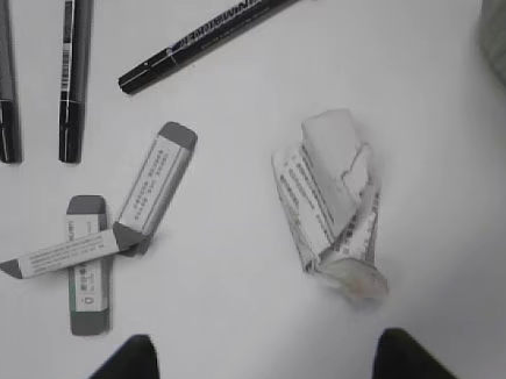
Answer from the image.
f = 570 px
From the camera's view, would pushing the eraser at (86, 220) on its left side make it slide toward the slim black pen at (4, 90)?
Answer:
No.
Copying the photo's arrangement of the eraser at (86, 220) and the slim black pen at (4, 90) onto a shelf, which side would the eraser at (86, 220) occupy, right or left?
Answer:
Right.
